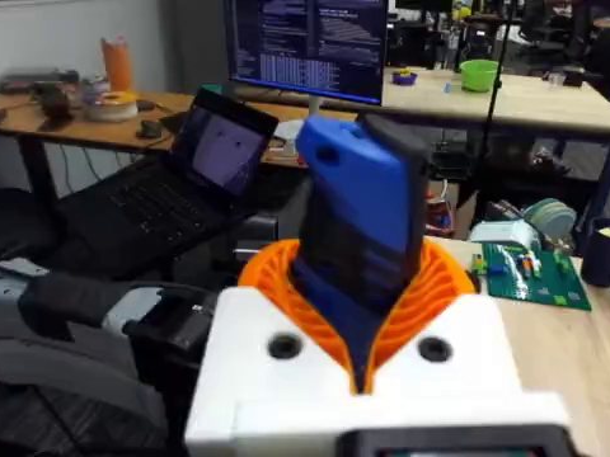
**Distance of the surface at x=526, y=117 from the lens? (Unit: meters)**
2.30 m

**Which is the far one, the surface at x=64, y=70 or the surface at x=284, y=183?**
The surface at x=64, y=70

**Guess how far the surface at x=111, y=241 is from the lens. (Unit: meters)**
0.91 m

**Does the gap between the lens and the surface at x=586, y=385 exceed 0.42 m?**
Yes

**If I'm looking through this camera, how far away is the surface at x=235, y=32? (Unit: meters)**
1.69 m

**Measure the surface at x=586, y=385 to the surface at x=111, y=241, straight line. (Unit: meters)**
0.85 m

**Check whether the distance from the camera to the surface at x=198, y=165 exceeds 0.6 m.**
Yes

